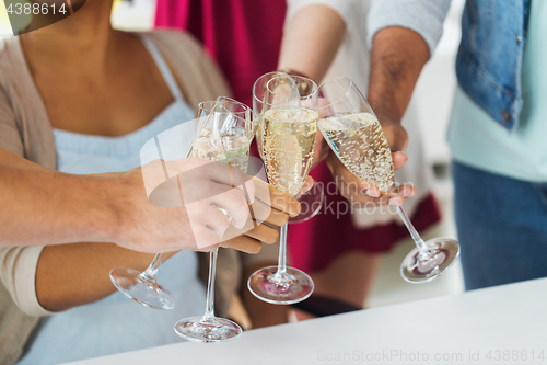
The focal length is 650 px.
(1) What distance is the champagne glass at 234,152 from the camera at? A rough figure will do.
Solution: Approximately 530 mm.
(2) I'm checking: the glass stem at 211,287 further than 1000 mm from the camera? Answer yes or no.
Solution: No.
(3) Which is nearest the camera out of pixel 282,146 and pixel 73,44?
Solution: Pixel 282,146.
